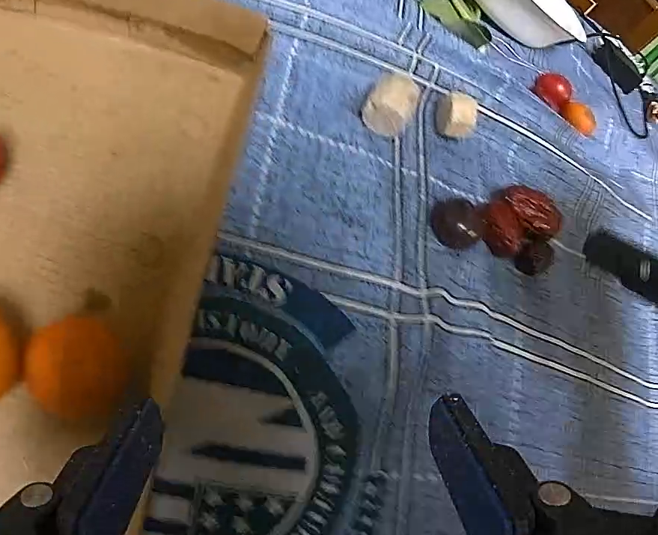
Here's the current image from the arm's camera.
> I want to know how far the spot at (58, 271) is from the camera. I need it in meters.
0.15 metres.
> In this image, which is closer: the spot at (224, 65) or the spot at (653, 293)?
The spot at (653, 293).
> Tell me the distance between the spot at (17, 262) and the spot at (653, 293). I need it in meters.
0.25 metres.
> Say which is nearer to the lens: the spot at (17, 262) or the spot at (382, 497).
The spot at (17, 262).
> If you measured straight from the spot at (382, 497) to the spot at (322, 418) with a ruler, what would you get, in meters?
0.04 metres.
